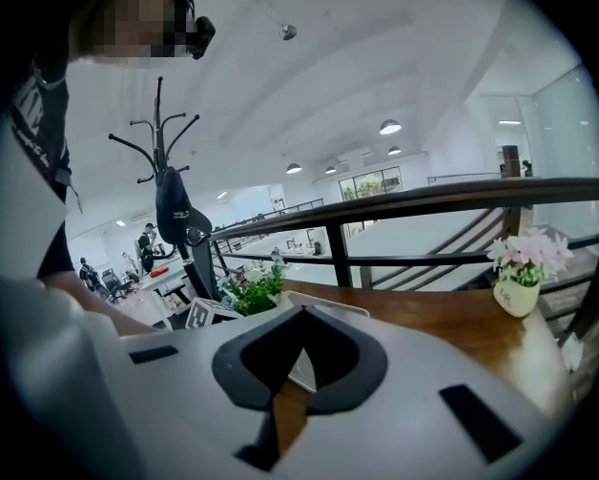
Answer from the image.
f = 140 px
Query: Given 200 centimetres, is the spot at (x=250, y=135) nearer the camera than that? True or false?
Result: false
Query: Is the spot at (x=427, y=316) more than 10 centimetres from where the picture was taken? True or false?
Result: true
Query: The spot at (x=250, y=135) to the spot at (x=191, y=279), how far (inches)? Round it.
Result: 170
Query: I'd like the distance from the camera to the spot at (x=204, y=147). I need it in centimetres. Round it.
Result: 291
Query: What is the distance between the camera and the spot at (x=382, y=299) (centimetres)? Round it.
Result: 37
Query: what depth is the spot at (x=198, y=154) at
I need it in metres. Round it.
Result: 2.88
